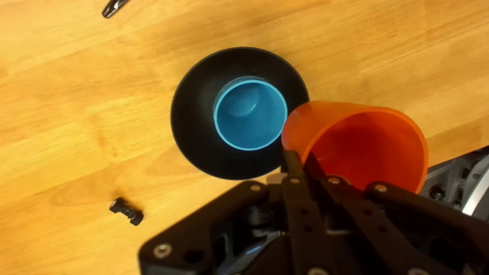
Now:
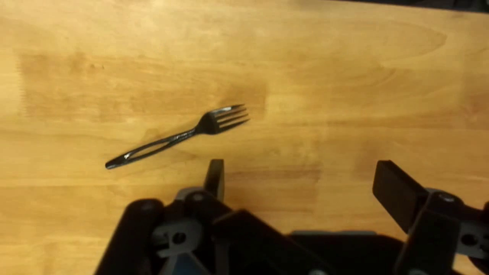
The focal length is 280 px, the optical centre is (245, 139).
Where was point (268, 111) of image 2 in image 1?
out of view
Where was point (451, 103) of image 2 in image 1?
out of view
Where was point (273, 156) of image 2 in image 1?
out of view
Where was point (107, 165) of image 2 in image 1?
[105, 15]
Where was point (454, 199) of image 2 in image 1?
on the gripper
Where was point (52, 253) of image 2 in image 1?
[98, 123]
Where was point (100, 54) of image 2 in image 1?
out of view
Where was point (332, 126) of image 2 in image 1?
out of view
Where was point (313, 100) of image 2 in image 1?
out of view
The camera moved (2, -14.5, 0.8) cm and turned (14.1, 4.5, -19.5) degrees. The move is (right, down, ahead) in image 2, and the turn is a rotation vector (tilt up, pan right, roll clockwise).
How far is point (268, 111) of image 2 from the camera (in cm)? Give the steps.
Match in image 1: out of view, so can't triangulate
Depth by eye: about 34.6 cm
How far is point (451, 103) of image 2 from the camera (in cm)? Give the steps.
Match in image 1: out of view, so can't triangulate
Depth by eye: about 37.7 cm
